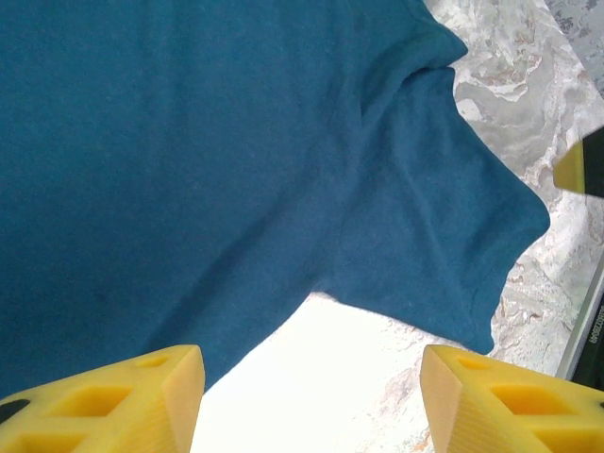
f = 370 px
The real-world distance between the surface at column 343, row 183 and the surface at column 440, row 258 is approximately 3.4 inches.
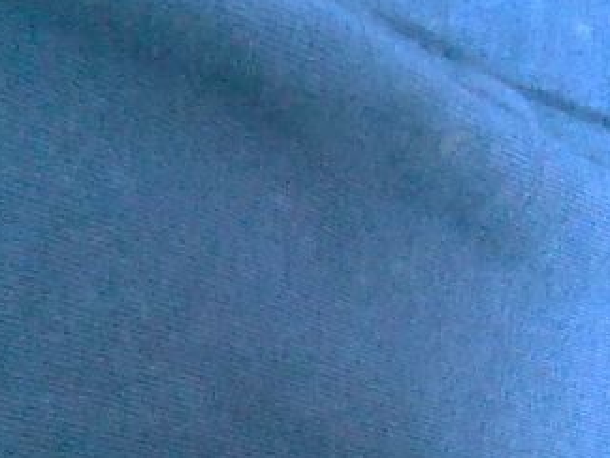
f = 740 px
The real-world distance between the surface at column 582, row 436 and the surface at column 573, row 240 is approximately 1.3 inches.
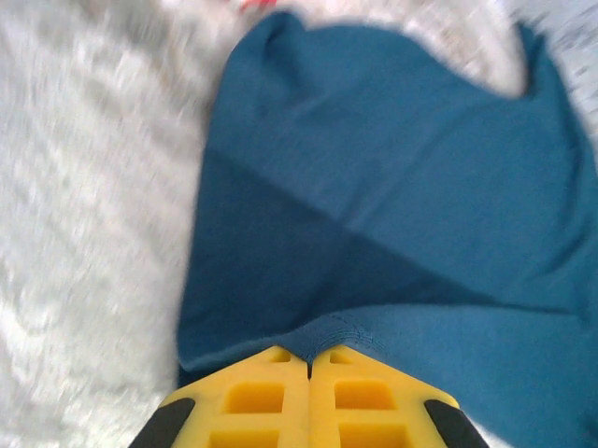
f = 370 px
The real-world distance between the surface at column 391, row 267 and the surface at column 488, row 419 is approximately 5.6 inches.
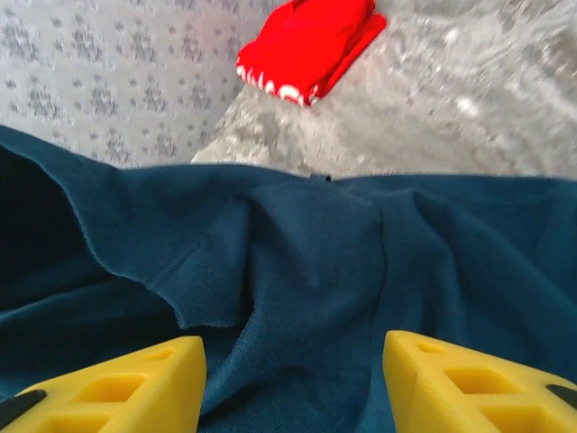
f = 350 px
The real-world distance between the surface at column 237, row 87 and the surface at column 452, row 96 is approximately 18.8 inches.
